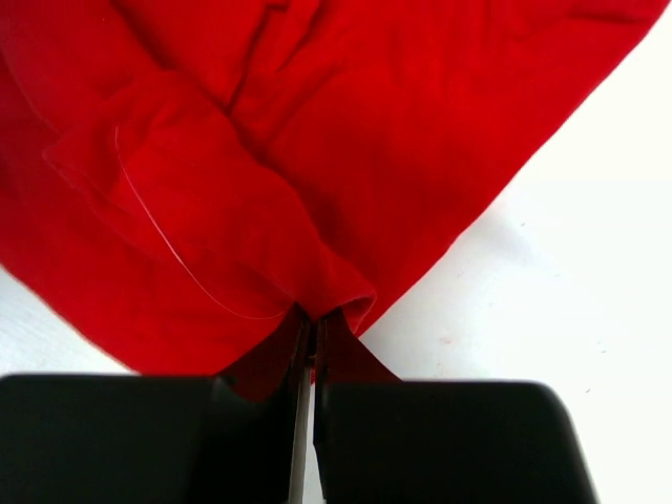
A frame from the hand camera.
In this photo, of pixel 500,435 and pixel 96,53, the more distant one is pixel 96,53.
In this photo, of pixel 149,324 and pixel 501,191, the more distant one is pixel 149,324.
The camera sees pixel 455,145 at a depth of seventeen centimetres.
Looking through the camera, pixel 267,23 is about sixteen centimetres away.
The actual distance between pixel 500,435 and pixel 149,324 is close to twenty-one centimetres.
From the viewpoint of this photo, pixel 655,170 is seventeen centimetres away.
The real-world distance between pixel 267,23 and pixel 455,145 is approximately nine centimetres.
